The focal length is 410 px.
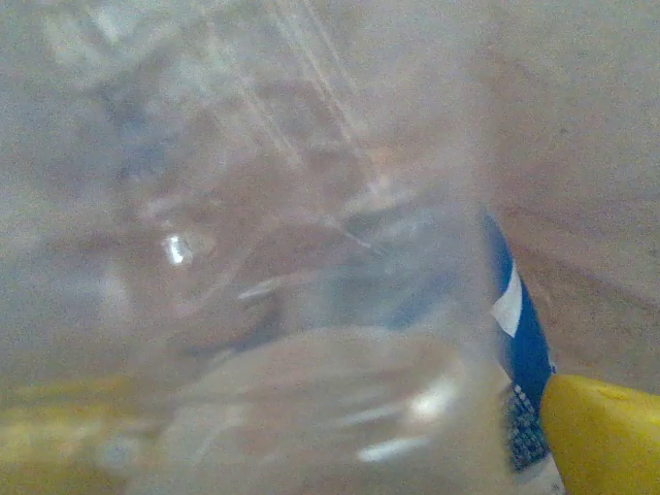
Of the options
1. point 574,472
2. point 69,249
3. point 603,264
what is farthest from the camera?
point 603,264

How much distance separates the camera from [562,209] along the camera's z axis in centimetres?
31.7

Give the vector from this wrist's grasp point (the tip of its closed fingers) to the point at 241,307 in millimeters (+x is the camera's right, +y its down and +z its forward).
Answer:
(-63, 7, 186)

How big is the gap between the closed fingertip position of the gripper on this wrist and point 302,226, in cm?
21.1

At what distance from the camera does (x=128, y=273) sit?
0.920 feet

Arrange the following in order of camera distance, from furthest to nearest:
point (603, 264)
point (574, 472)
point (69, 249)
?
point (603, 264) → point (69, 249) → point (574, 472)

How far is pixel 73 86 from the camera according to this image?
0.992 ft

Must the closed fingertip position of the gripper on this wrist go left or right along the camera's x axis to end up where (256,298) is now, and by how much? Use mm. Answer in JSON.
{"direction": "left", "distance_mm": 53}

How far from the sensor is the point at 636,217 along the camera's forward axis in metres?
0.320

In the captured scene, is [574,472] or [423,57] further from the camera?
[423,57]

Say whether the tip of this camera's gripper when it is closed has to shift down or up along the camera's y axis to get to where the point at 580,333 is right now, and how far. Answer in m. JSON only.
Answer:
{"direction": "down", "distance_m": 0.029}

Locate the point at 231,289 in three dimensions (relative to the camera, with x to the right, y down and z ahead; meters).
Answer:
(-0.069, 0.030, 0.284)

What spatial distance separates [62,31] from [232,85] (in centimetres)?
13.4

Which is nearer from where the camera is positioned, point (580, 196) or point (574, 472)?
point (574, 472)

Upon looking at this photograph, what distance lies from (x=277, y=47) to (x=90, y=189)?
17.8 centimetres

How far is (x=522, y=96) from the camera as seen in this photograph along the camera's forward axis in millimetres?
330

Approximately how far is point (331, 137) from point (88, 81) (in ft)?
0.620

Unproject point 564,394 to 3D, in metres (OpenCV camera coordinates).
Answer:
(0.050, 0.031, 0.085)

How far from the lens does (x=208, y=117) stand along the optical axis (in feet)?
1.004

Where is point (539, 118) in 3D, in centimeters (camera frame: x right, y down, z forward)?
(17.1, -10.5, 32.8)

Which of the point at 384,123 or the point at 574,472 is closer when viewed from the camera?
the point at 574,472

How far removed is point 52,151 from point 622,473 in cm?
35.3

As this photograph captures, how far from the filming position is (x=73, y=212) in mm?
283

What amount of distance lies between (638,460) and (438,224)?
0.245 m

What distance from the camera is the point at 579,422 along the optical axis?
0.081m

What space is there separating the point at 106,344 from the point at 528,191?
32.7 centimetres

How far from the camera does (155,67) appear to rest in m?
0.310
